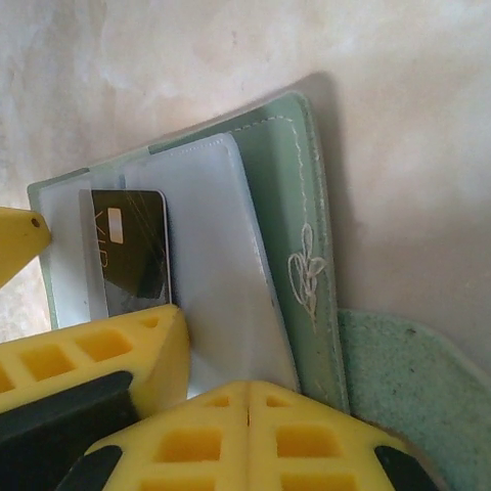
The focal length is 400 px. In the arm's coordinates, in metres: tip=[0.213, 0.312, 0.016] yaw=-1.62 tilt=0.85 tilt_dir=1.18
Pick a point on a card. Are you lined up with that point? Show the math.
Card: pixel (133, 256)
Going straight down, the gripper lands at: (269, 391)
Offset right in the picture ≈ -0.048 m
Offset up in the picture ≈ 0.028 m
Picture right, in the arm's axes = (cos(yaw), sin(yaw)) = (cos(-1.62), sin(-1.62)) = (-0.049, -0.999)
Picture up, in the arm's axes = (-sin(yaw), cos(yaw)) = (0.999, -0.049)
Move = offset right × picture right + offset up × picture up = -0.048 × (-0.049, -0.999) + 0.028 × (0.999, -0.049) = (0.030, 0.047) m
New position = tip + move = (0.213, 0.312) + (0.030, 0.047) = (0.243, 0.359) m
Distance to move = √(0.030² + 0.047²) = 0.056 m
Lined up (within 0.02 m)? 0.056 ≥ 0.02, so no
